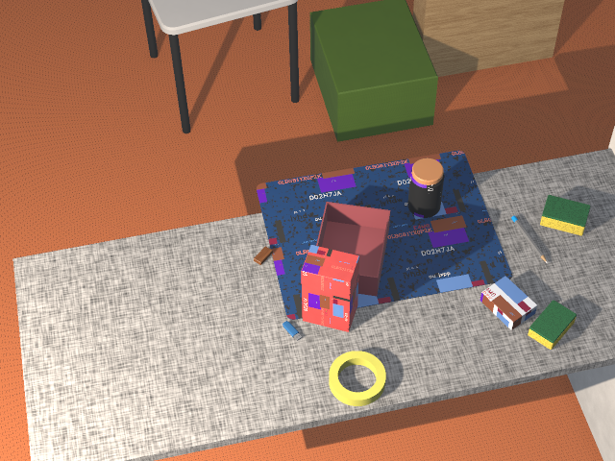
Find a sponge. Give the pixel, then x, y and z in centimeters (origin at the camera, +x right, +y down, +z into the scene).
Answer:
[565,215], at (54.7, -3.2, 246.2)

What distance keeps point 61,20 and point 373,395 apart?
7.923ft

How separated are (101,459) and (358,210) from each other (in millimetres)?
740

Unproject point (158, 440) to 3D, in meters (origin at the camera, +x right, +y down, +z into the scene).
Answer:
(-0.282, 0.396, 2.191)

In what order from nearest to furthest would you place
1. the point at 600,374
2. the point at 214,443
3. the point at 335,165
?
1. the point at 214,443
2. the point at 600,374
3. the point at 335,165

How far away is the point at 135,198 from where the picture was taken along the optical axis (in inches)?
142.91

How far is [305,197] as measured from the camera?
2.55 metres

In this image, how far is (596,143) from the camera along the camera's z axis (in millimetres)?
3746

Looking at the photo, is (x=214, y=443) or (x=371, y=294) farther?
(x=371, y=294)

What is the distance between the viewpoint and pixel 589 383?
10.025 ft

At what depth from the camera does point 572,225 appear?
245.7 centimetres

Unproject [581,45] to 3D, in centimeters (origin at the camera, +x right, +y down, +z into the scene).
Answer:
(95.2, -64.2, 402.6)

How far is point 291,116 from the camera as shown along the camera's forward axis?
12.586ft

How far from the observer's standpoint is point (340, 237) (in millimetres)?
2475

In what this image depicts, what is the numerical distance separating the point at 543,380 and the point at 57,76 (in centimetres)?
193.2

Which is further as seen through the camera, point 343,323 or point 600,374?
point 600,374

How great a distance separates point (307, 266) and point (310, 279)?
1.01 inches

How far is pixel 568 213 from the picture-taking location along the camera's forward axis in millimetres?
2465
